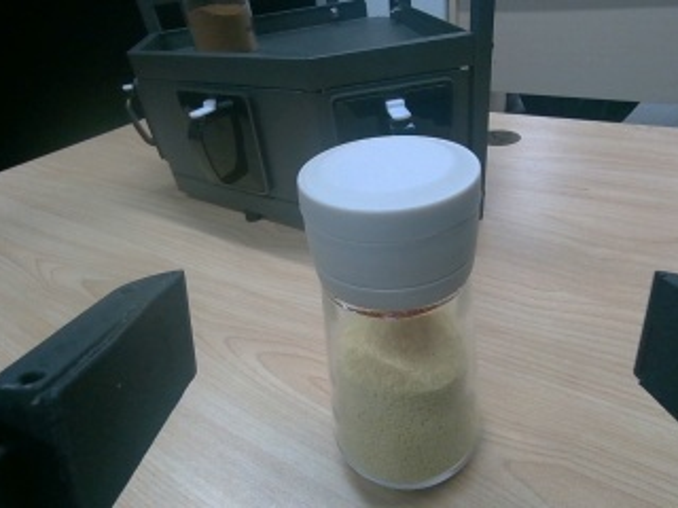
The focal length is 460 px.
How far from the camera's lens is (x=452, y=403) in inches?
7.83

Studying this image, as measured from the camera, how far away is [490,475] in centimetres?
22.5

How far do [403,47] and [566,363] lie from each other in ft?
0.793

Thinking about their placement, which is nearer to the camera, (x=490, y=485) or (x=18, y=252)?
(x=490, y=485)

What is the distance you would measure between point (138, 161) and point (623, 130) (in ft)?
2.216

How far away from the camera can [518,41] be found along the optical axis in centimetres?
162.6

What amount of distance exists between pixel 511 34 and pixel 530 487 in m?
1.766

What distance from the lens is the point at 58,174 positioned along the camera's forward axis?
26.72 inches

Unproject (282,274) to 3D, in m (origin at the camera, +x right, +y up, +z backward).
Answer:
(-0.047, -0.017, -0.401)

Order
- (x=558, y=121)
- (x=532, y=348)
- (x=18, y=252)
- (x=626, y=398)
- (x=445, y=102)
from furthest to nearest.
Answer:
1. (x=558, y=121)
2. (x=18, y=252)
3. (x=445, y=102)
4. (x=532, y=348)
5. (x=626, y=398)

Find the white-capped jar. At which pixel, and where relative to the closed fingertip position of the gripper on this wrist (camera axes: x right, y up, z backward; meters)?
(397, 307), offset (0.004, -0.013, -0.055)

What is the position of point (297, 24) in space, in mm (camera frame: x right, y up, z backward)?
(-51, 291, -586)

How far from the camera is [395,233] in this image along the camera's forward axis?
5.85 inches

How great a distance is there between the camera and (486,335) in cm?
30.7

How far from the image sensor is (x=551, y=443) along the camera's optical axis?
23.4 centimetres

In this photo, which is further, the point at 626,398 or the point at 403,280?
the point at 626,398

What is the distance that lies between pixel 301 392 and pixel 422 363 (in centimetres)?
12.6

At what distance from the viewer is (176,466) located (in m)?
0.256
